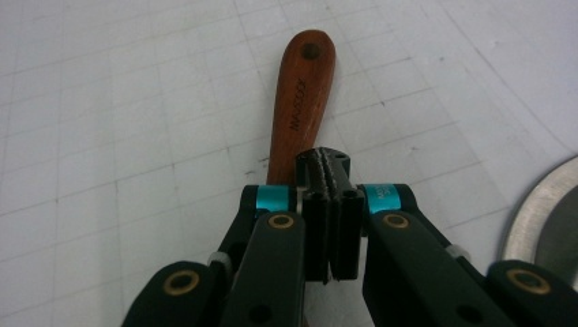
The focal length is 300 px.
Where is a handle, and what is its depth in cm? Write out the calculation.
Location: (307, 63)
Opposite edges: (275, 104), (322, 111)
Span in pixels = sqrt((322 - 275)**2 + (111 - 104)**2) = 48 px
Real span ~ 1.9 cm
Depth = focal length * real span / span in pixels = 300 * 1.9 / 48 = 11.9 cm
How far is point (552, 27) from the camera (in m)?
0.14
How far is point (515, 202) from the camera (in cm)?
10.6
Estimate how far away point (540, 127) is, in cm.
11.8
